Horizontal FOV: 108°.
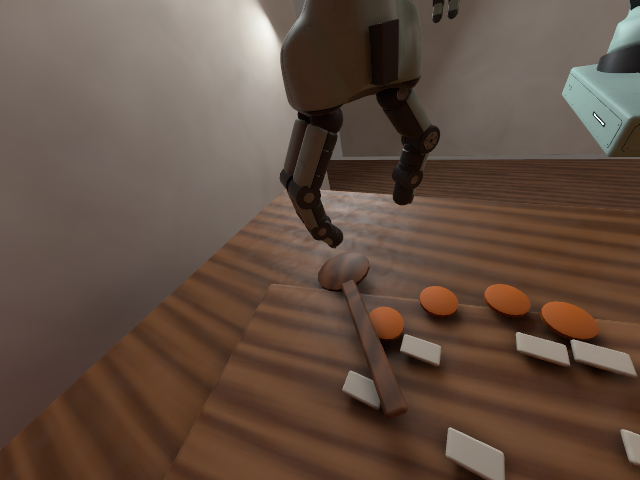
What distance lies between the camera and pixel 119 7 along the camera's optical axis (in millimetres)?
842

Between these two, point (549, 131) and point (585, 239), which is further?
point (549, 131)

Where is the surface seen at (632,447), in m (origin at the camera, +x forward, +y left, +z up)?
(0.197, -0.264, -0.175)

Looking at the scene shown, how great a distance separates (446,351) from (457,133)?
2.849 meters

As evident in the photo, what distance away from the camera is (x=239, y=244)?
1.954 feet

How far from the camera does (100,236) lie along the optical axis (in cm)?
89.7

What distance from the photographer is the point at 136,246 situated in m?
1.007

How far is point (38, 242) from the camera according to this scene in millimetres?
764

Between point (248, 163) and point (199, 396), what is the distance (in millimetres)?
1363

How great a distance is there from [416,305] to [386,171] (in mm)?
2570

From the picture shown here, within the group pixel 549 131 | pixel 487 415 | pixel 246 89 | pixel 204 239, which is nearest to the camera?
pixel 487 415

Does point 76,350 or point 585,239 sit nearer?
point 585,239

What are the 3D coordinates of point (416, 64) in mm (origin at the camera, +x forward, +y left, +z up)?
(173, -72, 130)

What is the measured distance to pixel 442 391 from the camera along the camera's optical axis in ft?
0.866

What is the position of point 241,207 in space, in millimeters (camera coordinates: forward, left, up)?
(1473, 495, 205)

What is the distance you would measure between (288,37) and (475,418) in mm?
376

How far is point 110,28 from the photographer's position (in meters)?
0.831

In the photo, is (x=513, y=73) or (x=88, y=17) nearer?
(x=88, y=17)

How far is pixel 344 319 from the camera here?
1.170 ft

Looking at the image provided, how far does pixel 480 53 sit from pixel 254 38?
1952 millimetres

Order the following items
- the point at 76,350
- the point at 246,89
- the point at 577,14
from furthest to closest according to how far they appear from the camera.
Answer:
the point at 577,14 > the point at 246,89 > the point at 76,350

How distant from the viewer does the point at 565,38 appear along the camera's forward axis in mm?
1777

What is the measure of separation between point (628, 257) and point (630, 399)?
0.249 m
